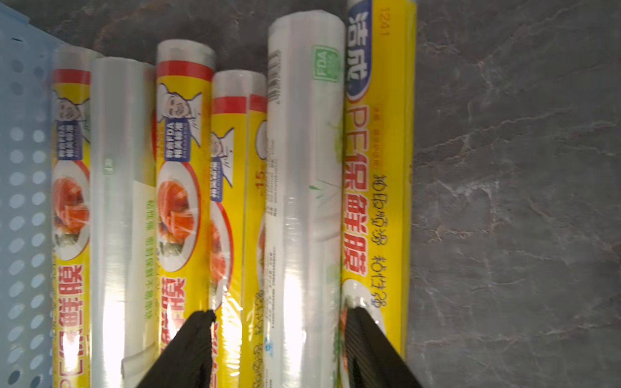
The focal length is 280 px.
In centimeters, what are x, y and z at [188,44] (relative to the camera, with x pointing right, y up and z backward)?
(-8.3, 9.4, -17.6)

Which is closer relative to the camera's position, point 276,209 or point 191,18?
point 276,209

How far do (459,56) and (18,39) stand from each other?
0.974 feet

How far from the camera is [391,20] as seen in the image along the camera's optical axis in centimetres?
16.1

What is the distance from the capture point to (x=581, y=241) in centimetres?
19.7

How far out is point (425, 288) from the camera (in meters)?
0.208

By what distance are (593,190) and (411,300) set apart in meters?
0.124

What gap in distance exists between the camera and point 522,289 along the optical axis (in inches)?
7.96

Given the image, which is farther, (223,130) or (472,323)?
(472,323)

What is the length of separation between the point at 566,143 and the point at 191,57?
24.4cm

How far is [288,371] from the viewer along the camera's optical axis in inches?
6.85

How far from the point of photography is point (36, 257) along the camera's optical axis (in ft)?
0.625

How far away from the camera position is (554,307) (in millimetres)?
201

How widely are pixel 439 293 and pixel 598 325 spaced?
0.287ft

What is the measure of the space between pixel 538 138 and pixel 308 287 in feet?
0.551

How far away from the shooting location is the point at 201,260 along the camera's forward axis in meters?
0.190

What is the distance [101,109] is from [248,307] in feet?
0.528

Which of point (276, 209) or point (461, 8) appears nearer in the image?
point (276, 209)

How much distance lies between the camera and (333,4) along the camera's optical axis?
199mm

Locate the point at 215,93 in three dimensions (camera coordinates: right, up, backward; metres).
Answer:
(-0.063, 0.063, -0.178)

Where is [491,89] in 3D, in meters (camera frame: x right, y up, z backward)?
(0.116, 0.063, -0.195)
